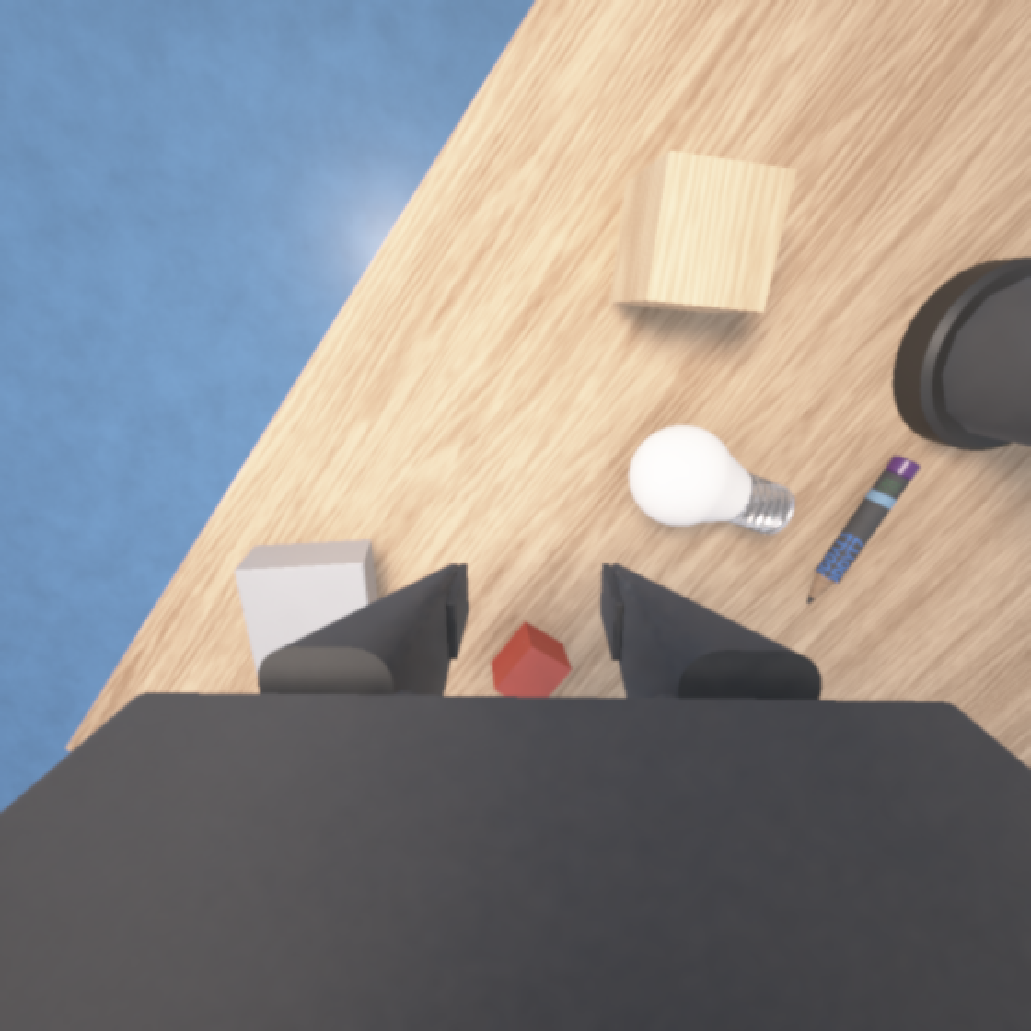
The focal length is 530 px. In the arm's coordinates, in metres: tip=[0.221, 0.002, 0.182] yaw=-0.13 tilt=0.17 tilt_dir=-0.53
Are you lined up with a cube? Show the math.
Cube: pixel (700, 234)
Spot straight below the gripper: (493, 465)
Error right in the image ~ 0.072 m
Error up in the image ~ 0.094 m
Image right, in the arm's axes = (cos(yaw), sin(yaw)) = (cos(-0.13), sin(-0.13)) = (0.992, -0.130)
Image up, in the arm's axes = (-sin(yaw), cos(yaw)) = (0.130, 0.992)
Move = error right * image right + error up * image up = 0.072 * (0.992, -0.130) + 0.094 * (0.130, 0.992) = (0.084, 0.084) m
Target = tip + move = (0.221, 0.002) + (0.084, 0.084) = (0.305, 0.086) m
Length of the move = sqrt(0.084**2 + 0.084**2) = 0.119 m
Lined up (within 0.02 m)? 0.119 >= 0.02, so no
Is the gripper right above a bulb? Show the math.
Bulb: pixel (704, 483)
Spot straight below the gripper: (493, 465)
Error right in the image ~ 0.086 m
Error up in the image ~ 0.001 m
Image right, in the arm's axes = (cos(yaw), sin(yaw)) = (cos(-0.13), sin(-0.13)) = (0.992, -0.130)
Image up, in the arm's axes = (-sin(yaw), cos(yaw)) = (0.130, 0.992)
Move = error right * image right + error up * image up = 0.086 * (0.992, -0.130) + 0.001 * (0.130, 0.992) = (0.085, -0.010) m
Target = tip + move = (0.221, 0.002) + (0.085, -0.010) = (0.306, -0.008) m
Length of the move = sqrt(0.085**2 + (-0.010)**2) = 0.086 m
Lined up (within 0.02 m)? 0.086 >= 0.02, so no
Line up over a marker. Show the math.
Marker: pixel (862, 523)
Spot straight below the gripper: (493, 465)
Error right in the image ~ 0.196 m
Error up in the image ~ -0.038 m
Image right, in the arm's axes = (cos(yaw), sin(yaw)) = (cos(-0.13), sin(-0.13)) = (0.992, -0.130)
Image up, in the arm's axes = (-sin(yaw), cos(yaw)) = (0.130, 0.992)
Move = error right * image right + error up * image up = 0.196 * (0.992, -0.130) + (-0.038) * (0.130, 0.992) = (0.189, -0.063) m
Target = tip + move = (0.221, 0.002) + (0.189, -0.063) = (0.410, -0.061) m
Length of the move = sqrt(0.189**2 + (-0.063)**2) = 0.199 m
Lined up before moving (within 0.02 m)? 0.199 >= 0.02, so no
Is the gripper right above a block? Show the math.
Block: pixel (529, 663)
Spot straight below the gripper: (493, 465)
Error right in the image ~ 0.014 m
Error up in the image ~ -0.100 m
Image right, in the arm's axes = (cos(yaw), sin(yaw)) = (cos(-0.13), sin(-0.13)) = (0.992, -0.130)
Image up, in the arm's axes = (-sin(yaw), cos(yaw)) = (0.130, 0.992)
Move = error right * image right + error up * image up = 0.014 * (0.992, -0.130) + (-0.100) * (0.130, 0.992) = (0.001, -0.101) m
Target = tip + move = (0.221, 0.002) + (0.001, -0.101) = (0.222, -0.099) m
Length of the move = sqrt(0.001**2 + (-0.101)**2) = 0.101 m
Lined up (within 0.02 m)? 0.101 >= 0.02, so no
